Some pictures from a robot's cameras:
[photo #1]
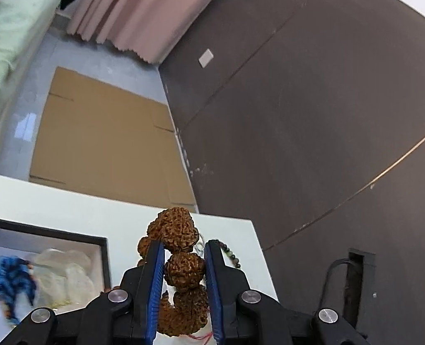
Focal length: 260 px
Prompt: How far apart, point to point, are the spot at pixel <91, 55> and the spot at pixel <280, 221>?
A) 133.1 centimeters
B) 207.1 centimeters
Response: A

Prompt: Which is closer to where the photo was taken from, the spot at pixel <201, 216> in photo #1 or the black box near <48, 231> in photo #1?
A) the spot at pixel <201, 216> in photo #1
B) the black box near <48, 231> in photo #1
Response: B

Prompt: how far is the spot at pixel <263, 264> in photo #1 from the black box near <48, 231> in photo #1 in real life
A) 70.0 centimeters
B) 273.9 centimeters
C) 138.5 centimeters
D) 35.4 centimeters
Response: D

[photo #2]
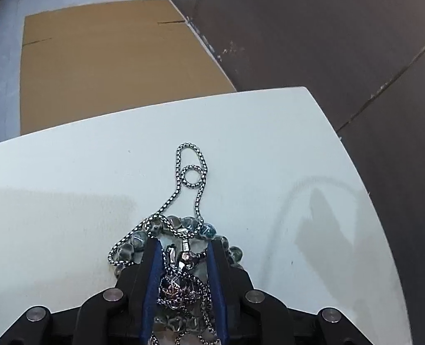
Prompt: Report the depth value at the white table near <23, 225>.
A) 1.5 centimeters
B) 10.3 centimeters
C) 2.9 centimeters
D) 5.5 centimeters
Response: B

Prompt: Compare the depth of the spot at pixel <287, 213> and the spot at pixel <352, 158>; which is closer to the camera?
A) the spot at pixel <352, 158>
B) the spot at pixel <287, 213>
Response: B

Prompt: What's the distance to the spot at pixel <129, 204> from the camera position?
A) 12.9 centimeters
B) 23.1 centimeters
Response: A

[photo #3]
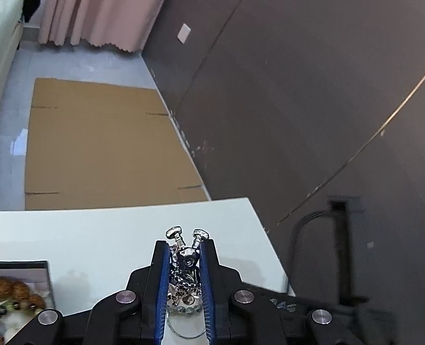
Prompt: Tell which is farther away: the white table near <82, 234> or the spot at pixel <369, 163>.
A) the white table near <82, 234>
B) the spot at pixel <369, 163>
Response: B

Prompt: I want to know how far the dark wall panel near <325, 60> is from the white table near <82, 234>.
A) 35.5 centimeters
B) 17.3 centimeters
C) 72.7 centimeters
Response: C

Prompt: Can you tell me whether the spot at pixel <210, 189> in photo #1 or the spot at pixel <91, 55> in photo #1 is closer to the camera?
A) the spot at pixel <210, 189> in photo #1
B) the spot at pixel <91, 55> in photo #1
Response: A

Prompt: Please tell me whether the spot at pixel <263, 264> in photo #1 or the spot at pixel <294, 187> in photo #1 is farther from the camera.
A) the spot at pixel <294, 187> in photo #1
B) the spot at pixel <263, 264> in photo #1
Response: A

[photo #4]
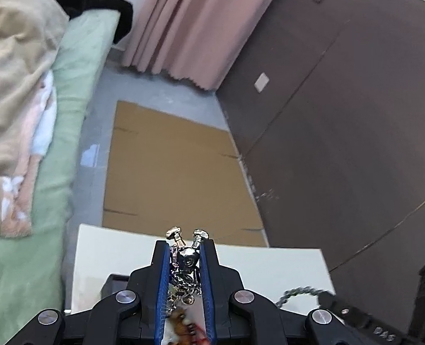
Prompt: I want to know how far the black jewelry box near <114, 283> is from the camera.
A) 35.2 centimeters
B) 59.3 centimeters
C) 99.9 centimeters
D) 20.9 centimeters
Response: D

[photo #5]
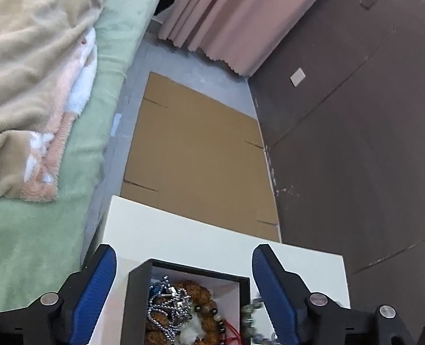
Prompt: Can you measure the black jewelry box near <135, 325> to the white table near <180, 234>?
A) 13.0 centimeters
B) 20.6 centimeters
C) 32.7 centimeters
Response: A

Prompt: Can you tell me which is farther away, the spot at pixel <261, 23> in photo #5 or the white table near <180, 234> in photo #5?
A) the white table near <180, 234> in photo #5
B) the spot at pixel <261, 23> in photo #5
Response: B

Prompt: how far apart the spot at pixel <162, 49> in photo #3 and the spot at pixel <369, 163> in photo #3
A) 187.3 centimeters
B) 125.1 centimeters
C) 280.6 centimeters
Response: B

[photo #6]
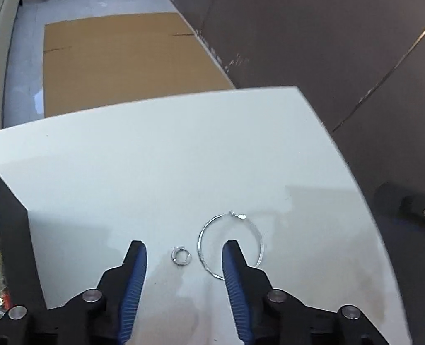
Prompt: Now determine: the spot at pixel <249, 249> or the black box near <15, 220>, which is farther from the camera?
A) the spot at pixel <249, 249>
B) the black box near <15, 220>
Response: A

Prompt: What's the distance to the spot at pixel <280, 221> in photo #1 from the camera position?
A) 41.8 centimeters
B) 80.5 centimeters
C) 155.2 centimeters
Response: B

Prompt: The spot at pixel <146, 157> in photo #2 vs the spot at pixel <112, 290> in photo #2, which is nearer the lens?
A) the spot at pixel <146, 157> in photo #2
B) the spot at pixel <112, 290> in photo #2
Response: B

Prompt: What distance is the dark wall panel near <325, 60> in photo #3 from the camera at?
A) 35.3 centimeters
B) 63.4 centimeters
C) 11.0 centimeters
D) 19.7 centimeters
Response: B

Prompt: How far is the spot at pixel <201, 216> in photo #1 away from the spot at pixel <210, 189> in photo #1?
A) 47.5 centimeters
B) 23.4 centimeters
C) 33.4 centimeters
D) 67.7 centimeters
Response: D

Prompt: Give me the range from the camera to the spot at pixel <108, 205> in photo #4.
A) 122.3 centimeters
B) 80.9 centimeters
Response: B

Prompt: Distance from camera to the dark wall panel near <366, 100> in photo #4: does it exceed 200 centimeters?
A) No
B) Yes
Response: A

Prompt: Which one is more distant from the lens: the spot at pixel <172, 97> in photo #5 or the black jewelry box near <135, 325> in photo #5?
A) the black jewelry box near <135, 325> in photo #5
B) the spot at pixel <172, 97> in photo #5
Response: B

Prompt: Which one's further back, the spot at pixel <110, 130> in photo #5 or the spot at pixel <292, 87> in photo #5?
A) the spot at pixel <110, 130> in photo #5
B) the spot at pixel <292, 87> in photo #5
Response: B

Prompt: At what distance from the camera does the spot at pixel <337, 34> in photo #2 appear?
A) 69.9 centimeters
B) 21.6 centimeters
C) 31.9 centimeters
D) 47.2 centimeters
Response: D

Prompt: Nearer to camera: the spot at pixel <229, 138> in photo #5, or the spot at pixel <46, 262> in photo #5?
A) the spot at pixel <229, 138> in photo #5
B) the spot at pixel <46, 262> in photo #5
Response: B

